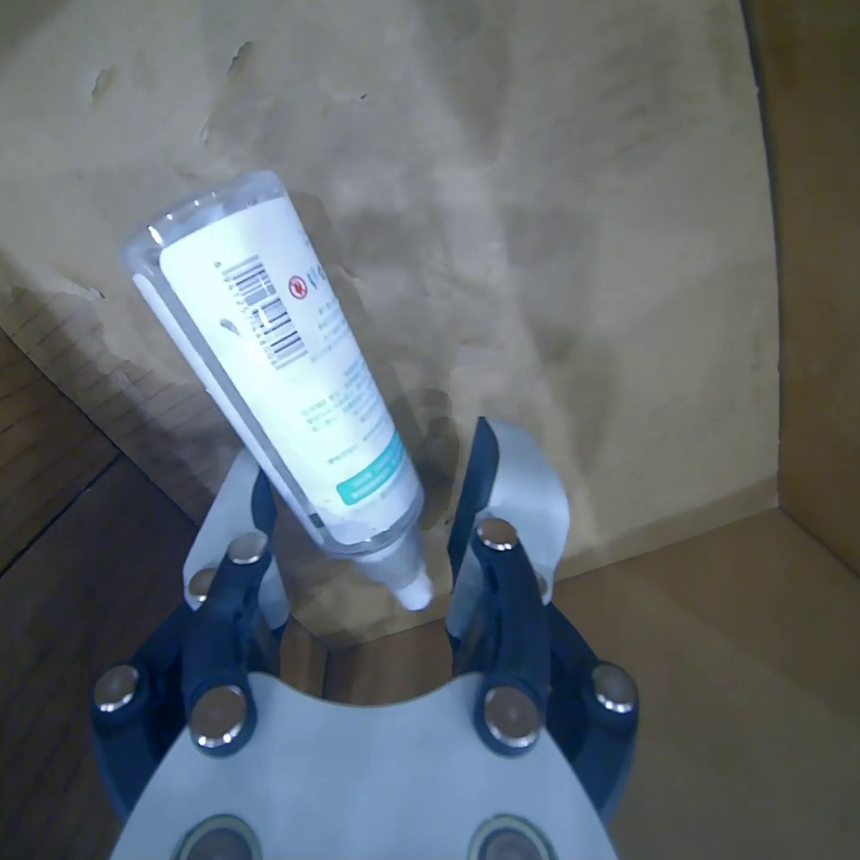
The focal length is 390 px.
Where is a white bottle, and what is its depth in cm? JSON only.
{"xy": [230, 273], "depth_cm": 7.4}
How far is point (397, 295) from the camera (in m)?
0.11
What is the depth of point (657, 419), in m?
0.13
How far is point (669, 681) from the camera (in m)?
0.13
